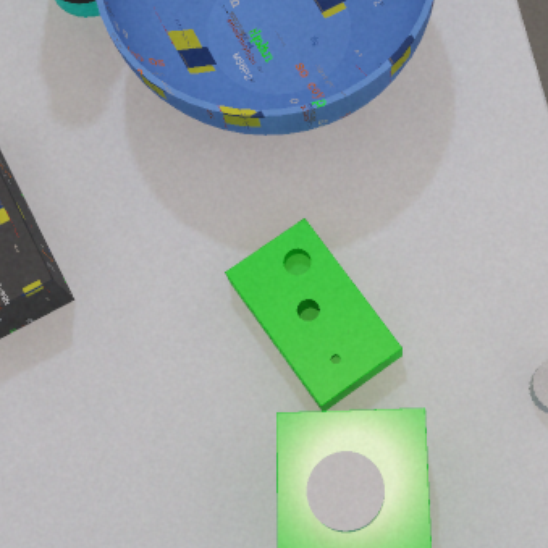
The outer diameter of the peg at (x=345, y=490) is 3 cm.
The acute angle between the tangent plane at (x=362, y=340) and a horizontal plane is 0°.
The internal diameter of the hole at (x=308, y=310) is 1 cm.
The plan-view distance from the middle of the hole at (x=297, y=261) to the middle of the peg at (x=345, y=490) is 12 cm.
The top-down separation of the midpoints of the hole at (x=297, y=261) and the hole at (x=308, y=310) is 3 cm.
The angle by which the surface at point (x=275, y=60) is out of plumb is 90°.
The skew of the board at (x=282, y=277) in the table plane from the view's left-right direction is 55°.
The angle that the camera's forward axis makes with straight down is 18°.
